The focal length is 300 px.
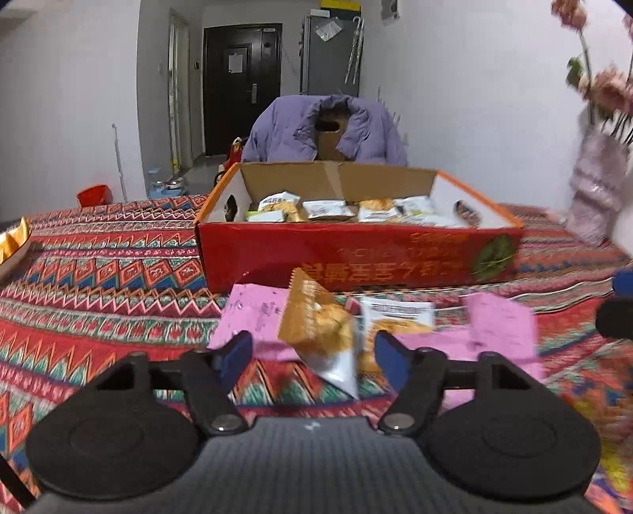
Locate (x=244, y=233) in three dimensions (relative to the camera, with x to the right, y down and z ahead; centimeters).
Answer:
(-5.6, -2.3, 23.0)

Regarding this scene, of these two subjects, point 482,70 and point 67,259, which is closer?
point 67,259

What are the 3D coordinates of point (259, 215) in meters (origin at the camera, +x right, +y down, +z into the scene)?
(-0.069, -0.060, 0.366)

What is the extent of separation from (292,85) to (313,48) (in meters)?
1.805

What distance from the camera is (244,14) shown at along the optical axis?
10.229 feet

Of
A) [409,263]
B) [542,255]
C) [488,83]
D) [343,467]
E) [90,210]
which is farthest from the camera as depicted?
[488,83]

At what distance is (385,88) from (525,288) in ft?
6.859

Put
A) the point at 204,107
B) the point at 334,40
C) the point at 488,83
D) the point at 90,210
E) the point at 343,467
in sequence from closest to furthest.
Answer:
the point at 343,467
the point at 90,210
the point at 488,83
the point at 334,40
the point at 204,107

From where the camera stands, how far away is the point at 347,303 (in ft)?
0.848

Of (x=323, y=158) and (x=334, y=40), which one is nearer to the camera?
(x=323, y=158)

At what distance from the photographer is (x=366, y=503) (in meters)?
0.036

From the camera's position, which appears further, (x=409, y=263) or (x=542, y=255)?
(x=542, y=255)

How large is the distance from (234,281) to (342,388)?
5.39 inches

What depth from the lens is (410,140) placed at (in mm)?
1603

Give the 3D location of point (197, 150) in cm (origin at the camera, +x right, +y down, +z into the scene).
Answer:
(-176.2, -170.2, 397.8)

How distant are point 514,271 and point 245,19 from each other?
188.08 inches

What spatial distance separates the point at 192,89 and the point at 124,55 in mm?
1891

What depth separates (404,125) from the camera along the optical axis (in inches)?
65.21

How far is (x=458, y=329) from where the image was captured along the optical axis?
19.4 centimetres

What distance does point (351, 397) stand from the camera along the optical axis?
176mm

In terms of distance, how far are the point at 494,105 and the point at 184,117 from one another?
3663 millimetres

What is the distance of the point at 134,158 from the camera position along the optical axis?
7.120 ft

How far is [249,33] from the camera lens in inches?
131.48
